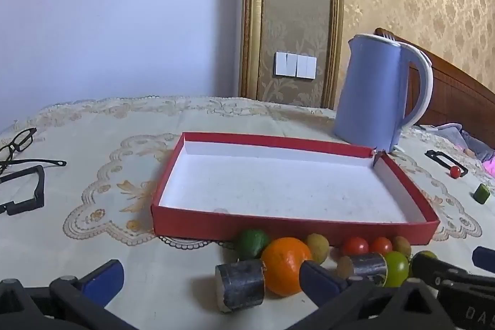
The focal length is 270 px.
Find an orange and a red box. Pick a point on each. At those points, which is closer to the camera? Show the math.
Orange: at (283, 256), depth ≈ 18.3 cm
Red box: at (283, 186), depth ≈ 32.2 cm
Depths: 18.3 < 32.2
Answer: orange
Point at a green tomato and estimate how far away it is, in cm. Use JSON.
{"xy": [397, 262], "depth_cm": 18.0}
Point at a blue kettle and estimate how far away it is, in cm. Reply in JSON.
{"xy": [371, 119], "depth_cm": 43.0}
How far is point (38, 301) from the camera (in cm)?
7.8
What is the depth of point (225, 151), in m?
0.383
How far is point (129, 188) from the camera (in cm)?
31.1
